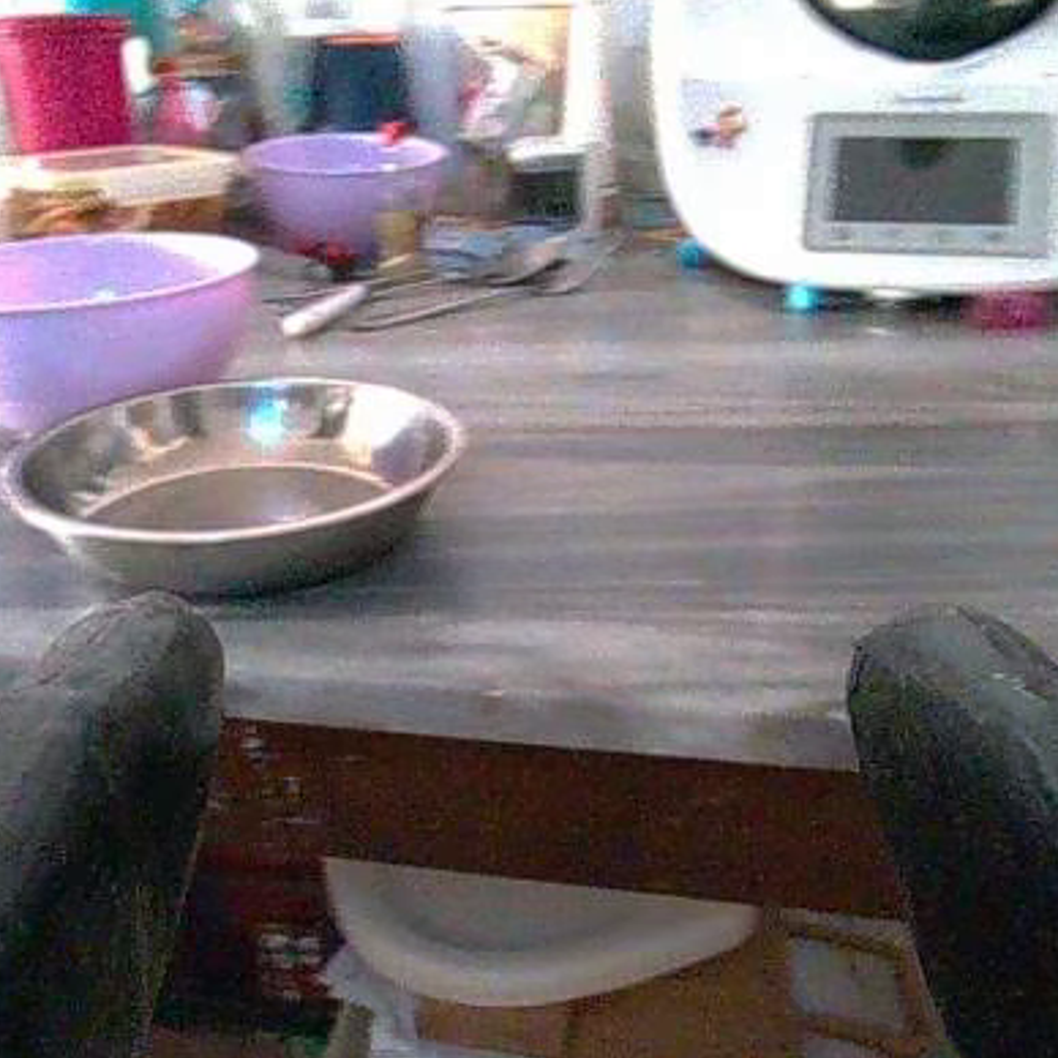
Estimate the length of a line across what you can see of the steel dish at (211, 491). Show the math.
Physical span ≈ 12.9 cm
Endpoints: (19, 519), (459, 457)
Apparent span = √((459 - 19)² + (519 - 457)²) = 444 px
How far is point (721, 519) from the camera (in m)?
0.364
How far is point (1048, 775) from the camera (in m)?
0.069
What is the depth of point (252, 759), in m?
0.307
